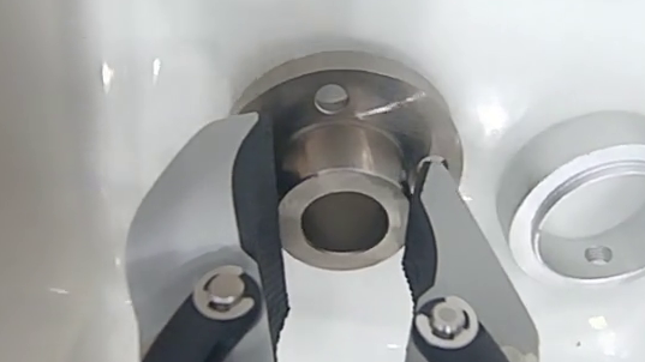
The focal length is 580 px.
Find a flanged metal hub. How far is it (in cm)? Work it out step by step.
Pixel: (356, 120)
Endpoints: (322, 53), (393, 253)
Apparent span = √((393 - 322)² + (253 - 53)²) = 212 px
True span ≈ 4.8 cm
Distance = focal length · true span / apparent span = 580 · 4.8 / 212 = 13.1 cm
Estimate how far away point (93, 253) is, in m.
0.157
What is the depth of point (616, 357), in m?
0.197
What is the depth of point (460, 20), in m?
0.123
